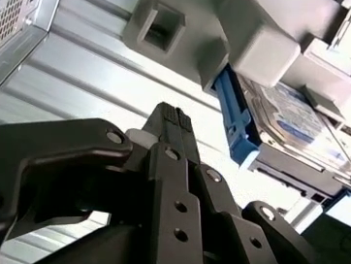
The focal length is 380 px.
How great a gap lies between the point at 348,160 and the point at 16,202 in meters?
0.258

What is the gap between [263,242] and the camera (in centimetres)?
9.9

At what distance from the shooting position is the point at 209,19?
343mm

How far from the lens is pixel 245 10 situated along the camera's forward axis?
0.267 metres

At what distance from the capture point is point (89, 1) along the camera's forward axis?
337 millimetres

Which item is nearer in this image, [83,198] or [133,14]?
[83,198]

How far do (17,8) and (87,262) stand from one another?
23.8 cm

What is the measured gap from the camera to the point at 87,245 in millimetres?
79

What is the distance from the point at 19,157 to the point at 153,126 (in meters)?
0.079

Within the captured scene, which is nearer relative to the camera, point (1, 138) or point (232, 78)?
point (1, 138)

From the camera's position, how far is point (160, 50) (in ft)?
1.036

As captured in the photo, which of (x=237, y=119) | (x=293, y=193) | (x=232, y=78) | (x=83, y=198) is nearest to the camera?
(x=83, y=198)

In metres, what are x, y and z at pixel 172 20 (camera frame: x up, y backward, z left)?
(0.093, -0.330, 0.003)

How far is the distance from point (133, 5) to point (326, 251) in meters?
1.583

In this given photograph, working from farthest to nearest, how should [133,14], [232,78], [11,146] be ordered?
[133,14] → [232,78] → [11,146]

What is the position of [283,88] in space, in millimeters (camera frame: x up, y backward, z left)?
(39, -352, -95)

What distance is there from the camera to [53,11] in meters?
0.331

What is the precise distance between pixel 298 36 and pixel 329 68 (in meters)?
0.039

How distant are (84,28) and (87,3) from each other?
0.074 ft

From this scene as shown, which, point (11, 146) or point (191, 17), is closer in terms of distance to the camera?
point (11, 146)

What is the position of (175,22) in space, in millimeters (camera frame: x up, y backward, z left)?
(91, -329, 1)

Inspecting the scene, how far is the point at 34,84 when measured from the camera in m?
0.373

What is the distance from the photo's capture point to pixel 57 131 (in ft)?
0.334
